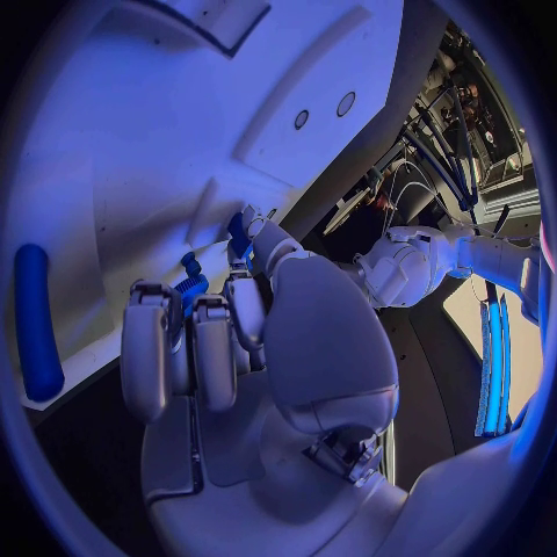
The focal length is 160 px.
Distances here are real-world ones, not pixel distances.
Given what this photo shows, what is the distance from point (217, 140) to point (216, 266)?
0.143m

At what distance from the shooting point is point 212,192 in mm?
88

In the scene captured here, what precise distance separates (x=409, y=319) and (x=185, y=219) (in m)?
2.853

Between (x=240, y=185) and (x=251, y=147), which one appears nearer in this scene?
(x=251, y=147)

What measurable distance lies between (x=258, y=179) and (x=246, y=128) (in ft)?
0.139

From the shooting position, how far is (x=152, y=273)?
101 mm

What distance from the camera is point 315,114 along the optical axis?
0.083 meters

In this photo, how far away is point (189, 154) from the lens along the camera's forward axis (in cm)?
6.2

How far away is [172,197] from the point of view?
0.071m

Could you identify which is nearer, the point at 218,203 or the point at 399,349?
the point at 218,203

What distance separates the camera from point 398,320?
6.881ft

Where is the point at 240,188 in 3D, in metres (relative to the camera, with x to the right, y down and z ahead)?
(-0.024, -0.053, 0.106)

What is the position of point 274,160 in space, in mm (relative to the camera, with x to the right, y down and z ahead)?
(0, -68, 101)

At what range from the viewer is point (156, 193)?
0.199 ft

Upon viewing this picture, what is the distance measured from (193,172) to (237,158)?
28 mm

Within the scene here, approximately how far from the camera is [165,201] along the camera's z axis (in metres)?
0.069

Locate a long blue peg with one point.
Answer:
(36, 320)

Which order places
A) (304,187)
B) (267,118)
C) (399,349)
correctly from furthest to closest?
(399,349) → (304,187) → (267,118)
